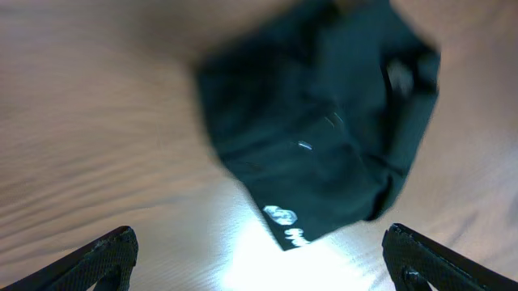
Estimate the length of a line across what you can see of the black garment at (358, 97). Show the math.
True span ~ 25.9 cm
Opposite edges: (234, 174), (434, 52)
Apparent span = sqrt((434 - 234)**2 + (174 - 52)**2) = 234 px
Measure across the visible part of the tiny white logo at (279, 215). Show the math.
True span ~ 3.5 cm
Opposite edges: (263, 210), (296, 221)
Apparent span = sqrt((296 - 263)**2 + (221 - 210)**2) = 35 px
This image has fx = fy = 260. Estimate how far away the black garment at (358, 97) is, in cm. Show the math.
Distance from the camera = focal length * true span / apparent span = 260 * 25.9 / 234 = 28.8 cm
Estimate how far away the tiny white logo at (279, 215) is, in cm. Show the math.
Distance from the camera = focal length * true span / apparent span = 260 * 3.5 / 35 = 26.0 cm
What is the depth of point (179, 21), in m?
0.256
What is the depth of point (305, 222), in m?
0.274
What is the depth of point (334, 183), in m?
0.276
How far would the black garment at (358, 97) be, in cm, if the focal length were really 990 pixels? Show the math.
Distance from the camera = focal length * true span / apparent span = 990 * 25.9 / 234 = 109.6 cm
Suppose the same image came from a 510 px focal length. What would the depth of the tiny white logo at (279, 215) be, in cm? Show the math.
Distance from the camera = focal length * true span / apparent span = 510 * 3.5 / 35 = 51.0 cm
